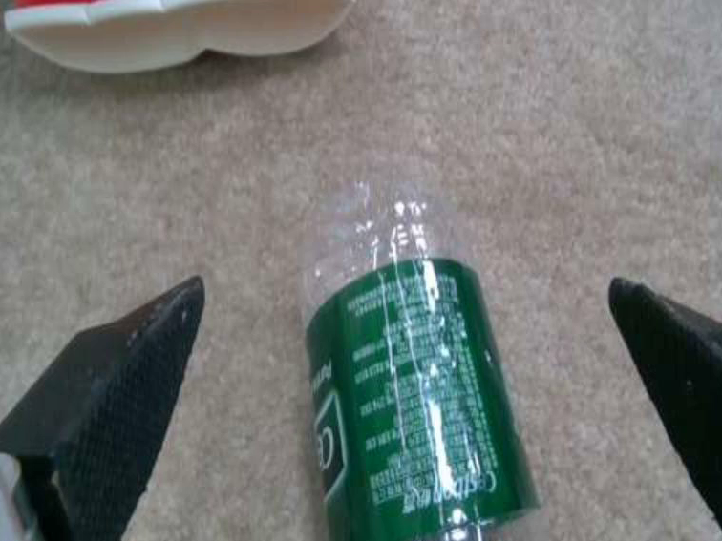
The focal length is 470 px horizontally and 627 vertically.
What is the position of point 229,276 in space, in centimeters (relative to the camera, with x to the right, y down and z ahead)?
(-5.6, 0.2, 20.3)

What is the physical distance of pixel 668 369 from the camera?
0.098 meters

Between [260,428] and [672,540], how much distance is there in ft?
0.520

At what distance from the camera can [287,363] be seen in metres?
0.191

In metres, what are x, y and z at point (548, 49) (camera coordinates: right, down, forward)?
(0.105, -0.093, 0.261)

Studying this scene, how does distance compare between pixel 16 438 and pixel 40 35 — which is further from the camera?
pixel 40 35

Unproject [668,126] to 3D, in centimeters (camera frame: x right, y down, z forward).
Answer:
(16.2, -5.7, 24.5)

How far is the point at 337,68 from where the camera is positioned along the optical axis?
251mm

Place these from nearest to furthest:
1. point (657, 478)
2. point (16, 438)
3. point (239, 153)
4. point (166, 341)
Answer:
point (16, 438)
point (166, 341)
point (657, 478)
point (239, 153)

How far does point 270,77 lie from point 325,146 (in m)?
0.043

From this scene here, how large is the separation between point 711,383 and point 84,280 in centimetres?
21.4

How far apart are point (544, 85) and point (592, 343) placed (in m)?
0.111

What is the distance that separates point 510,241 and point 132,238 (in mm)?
169

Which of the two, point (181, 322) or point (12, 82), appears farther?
point (12, 82)

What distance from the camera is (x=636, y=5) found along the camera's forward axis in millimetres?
278

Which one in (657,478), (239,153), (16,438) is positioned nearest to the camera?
(16,438)

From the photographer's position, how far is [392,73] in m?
0.251

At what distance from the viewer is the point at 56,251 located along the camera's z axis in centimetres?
20.3

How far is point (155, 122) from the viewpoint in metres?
0.230

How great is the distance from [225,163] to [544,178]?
154 millimetres

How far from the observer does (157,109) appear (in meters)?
0.233

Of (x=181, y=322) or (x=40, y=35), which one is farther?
(x=40, y=35)

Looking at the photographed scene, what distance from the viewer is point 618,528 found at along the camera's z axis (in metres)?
0.173
